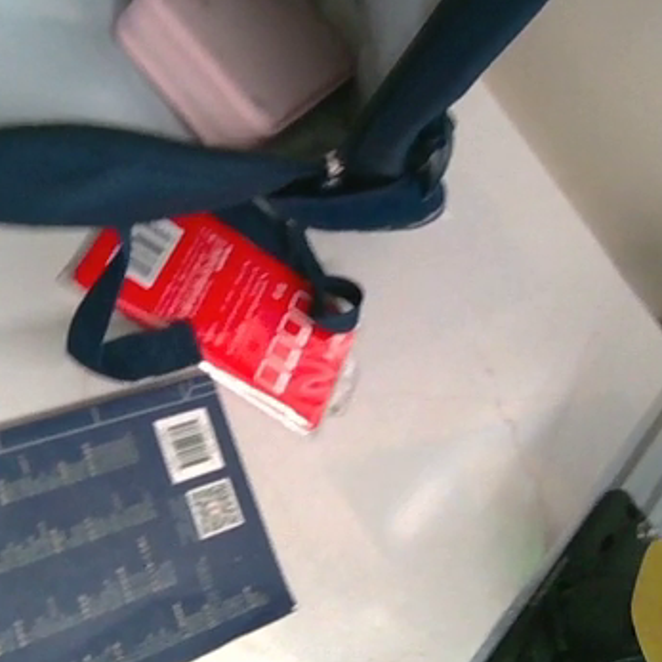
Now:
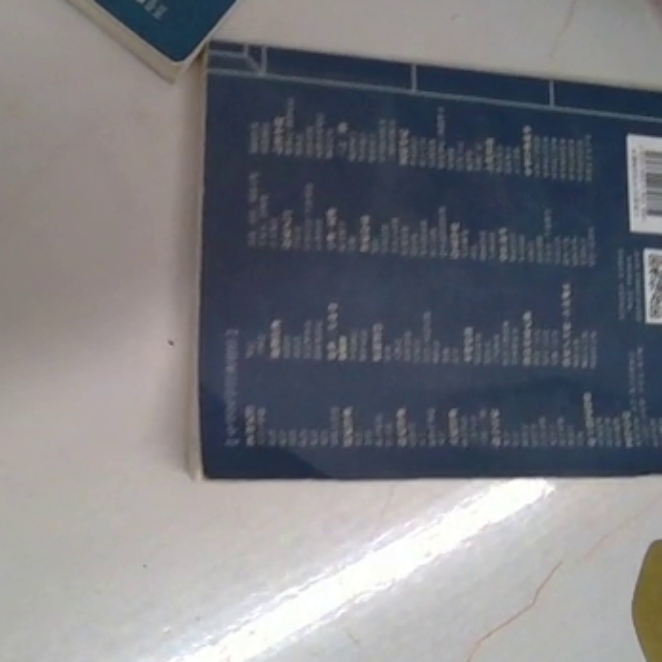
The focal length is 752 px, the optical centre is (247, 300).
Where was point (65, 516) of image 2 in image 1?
out of view
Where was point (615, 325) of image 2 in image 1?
[181, 550]
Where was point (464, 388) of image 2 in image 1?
[90, 637]
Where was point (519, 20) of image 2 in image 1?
[62, 372]
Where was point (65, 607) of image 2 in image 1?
out of view
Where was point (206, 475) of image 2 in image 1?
out of view
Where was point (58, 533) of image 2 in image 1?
out of view
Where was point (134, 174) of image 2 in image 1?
out of view
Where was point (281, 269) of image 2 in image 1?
out of view
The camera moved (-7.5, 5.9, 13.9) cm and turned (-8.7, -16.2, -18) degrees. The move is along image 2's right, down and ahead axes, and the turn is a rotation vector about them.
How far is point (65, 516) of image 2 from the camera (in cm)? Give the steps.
Match in image 1: out of view, so can't triangulate
Estimated depth ≈ 21.5 cm
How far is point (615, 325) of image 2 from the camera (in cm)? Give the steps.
Match in image 1: (181, 550)
Lens distortion: small
Without the rotation = (181, 550) rotated by (8.7, 16.2, 18) degrees = (336, 432)
Shift in x = 336 - 615 = -279 px
Pixels from centre = 336 - 247 = 89 px
Depth = (focal length * move right - pixels from centre * move ahead) / shift = (752 * (-7.5) - 89 * 13.9) / (-279) = (-5640 - 1237.1) / (-279) = -6877.1 / (-279) = 24.6 cm
